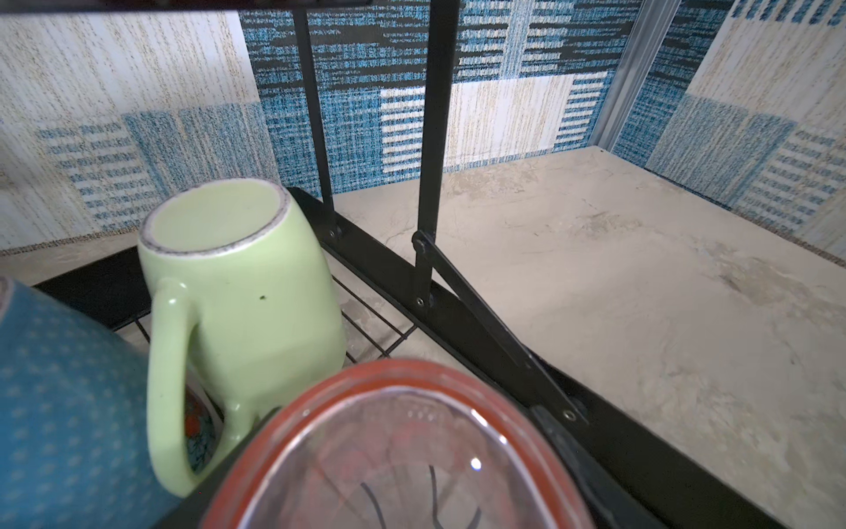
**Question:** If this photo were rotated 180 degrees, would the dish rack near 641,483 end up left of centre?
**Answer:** yes

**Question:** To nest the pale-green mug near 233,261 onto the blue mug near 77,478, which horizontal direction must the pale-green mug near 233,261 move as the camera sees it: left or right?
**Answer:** left

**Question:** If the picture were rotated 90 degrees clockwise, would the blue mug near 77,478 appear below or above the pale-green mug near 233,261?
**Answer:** above

